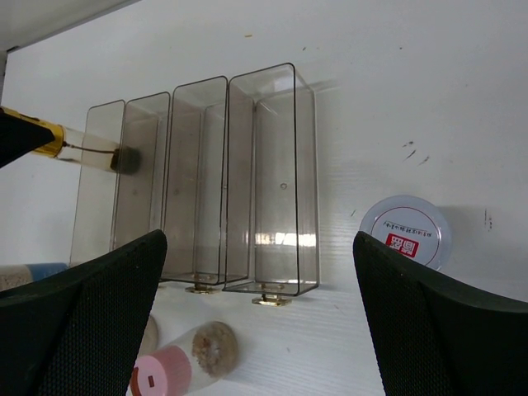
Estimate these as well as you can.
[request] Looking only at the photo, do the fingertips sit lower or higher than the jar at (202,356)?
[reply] In the photo, the fingertips appear higher than the jar at (202,356).
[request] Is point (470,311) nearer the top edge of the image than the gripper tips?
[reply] No.
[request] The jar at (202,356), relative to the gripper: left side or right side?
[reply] Hmm, left.
